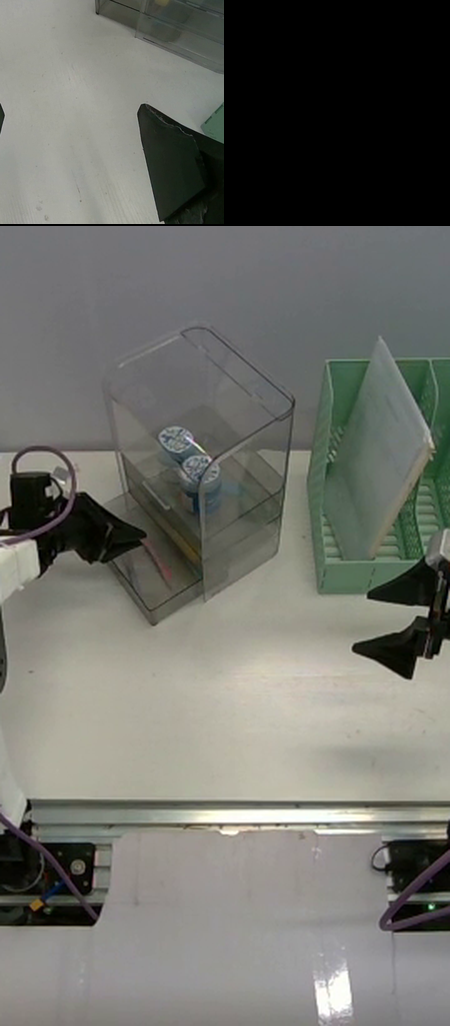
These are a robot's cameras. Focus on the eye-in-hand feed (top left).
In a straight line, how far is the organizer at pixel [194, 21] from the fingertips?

30.4 cm

